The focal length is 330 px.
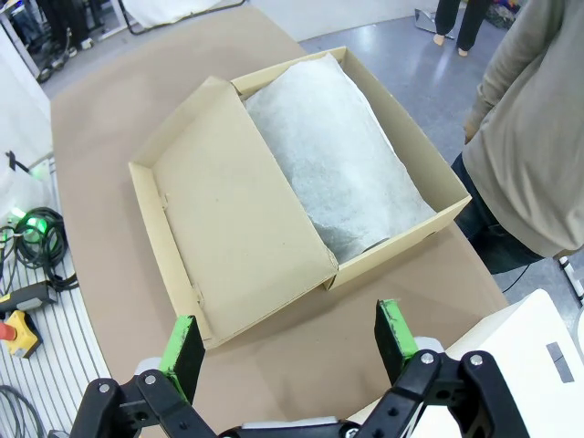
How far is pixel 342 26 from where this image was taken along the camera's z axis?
210.4 centimetres

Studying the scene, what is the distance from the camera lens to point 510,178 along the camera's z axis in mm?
536

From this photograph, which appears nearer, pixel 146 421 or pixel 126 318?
pixel 146 421

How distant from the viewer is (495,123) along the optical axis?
1.771 ft

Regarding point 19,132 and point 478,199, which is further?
point 19,132

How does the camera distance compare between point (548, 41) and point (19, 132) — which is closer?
point (548, 41)

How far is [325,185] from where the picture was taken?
0.395 metres

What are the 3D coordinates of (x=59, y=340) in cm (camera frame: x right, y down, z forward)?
(-49.4, 24.4, 54.8)

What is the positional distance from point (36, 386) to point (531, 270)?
6.316ft

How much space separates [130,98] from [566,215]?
908mm

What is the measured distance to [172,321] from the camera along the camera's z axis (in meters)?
0.446

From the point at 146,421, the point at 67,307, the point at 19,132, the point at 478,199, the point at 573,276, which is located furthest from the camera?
the point at 19,132

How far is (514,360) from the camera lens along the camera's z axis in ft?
1.084

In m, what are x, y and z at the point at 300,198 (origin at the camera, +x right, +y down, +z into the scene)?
(0.010, -0.034, 0.402)

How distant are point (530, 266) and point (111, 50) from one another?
10.306 feet

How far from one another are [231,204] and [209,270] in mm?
100

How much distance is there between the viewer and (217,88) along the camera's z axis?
1.529ft

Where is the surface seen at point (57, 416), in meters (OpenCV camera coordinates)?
(-0.491, 0.399, 0.479)

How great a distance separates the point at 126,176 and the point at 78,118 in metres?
0.252

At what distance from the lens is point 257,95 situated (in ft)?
1.624

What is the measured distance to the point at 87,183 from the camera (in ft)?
1.776

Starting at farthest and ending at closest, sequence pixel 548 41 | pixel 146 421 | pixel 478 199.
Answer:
pixel 478 199 → pixel 548 41 → pixel 146 421

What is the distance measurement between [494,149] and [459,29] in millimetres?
2377
